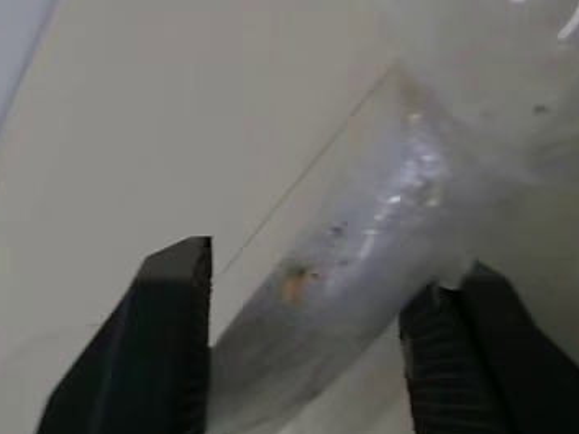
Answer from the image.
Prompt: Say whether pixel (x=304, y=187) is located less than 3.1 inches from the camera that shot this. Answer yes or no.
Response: no

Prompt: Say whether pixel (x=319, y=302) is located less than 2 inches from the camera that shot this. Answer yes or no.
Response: no

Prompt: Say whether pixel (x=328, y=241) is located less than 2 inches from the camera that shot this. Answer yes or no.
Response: no

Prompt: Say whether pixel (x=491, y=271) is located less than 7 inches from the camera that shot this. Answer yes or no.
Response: yes

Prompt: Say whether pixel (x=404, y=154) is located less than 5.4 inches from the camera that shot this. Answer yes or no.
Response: yes

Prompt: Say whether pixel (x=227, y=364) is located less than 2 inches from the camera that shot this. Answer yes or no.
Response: no

